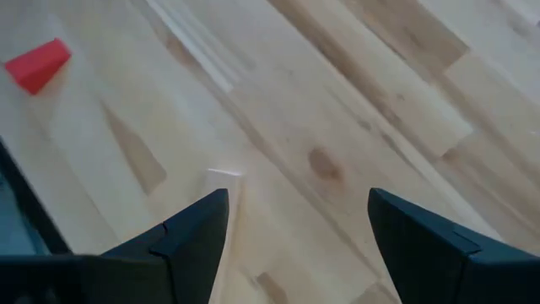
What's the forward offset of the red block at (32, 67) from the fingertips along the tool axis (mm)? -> About 205 millimeters along the axis.
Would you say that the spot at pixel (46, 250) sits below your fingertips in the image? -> Yes.
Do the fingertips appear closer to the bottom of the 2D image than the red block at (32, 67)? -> Yes.
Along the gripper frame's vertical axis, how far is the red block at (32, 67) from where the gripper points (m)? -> It's 0.039 meters up.
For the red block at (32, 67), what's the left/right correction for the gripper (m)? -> 0.268 meters to the left, approximately.
